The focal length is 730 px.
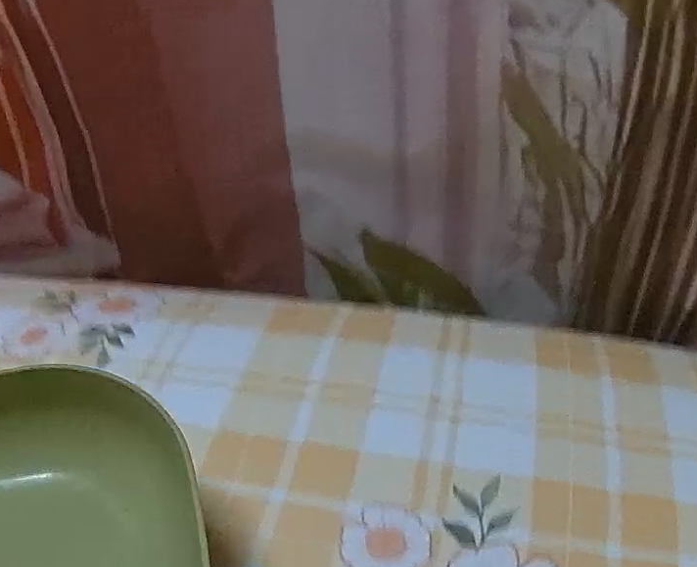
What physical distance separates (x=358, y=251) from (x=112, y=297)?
127mm

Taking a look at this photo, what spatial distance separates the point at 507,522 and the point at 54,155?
0.303 meters

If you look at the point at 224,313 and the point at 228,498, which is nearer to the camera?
the point at 228,498

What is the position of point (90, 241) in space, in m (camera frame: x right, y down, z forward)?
(-0.150, -0.028, 0.415)

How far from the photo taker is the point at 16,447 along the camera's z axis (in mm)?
168

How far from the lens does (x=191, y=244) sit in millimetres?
402

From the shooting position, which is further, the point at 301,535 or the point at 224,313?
the point at 224,313

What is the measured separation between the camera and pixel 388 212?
1.170 feet

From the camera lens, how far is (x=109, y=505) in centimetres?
16.1

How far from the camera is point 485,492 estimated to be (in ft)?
0.736

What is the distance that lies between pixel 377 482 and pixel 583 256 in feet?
0.565

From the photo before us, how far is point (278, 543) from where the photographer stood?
0.210 m

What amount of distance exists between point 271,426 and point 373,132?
5.91 inches

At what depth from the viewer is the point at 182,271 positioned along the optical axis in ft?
1.365

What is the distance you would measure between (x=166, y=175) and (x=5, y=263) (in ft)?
0.454

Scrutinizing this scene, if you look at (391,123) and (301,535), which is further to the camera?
(391,123)

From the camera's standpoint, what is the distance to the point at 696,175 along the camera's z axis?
0.970ft

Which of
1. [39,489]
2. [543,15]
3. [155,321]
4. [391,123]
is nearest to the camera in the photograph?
[39,489]

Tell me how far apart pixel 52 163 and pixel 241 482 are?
0.793ft

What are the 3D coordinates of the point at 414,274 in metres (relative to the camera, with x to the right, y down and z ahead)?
(0.034, -0.005, 0.374)

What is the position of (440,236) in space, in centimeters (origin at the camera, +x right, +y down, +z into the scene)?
(4.5, -2.4, 35.8)

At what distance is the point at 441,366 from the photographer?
0.272 meters

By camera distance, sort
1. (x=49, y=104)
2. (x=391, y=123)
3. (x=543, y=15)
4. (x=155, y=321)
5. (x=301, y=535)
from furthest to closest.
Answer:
(x=49, y=104) > (x=391, y=123) > (x=155, y=321) > (x=543, y=15) > (x=301, y=535)
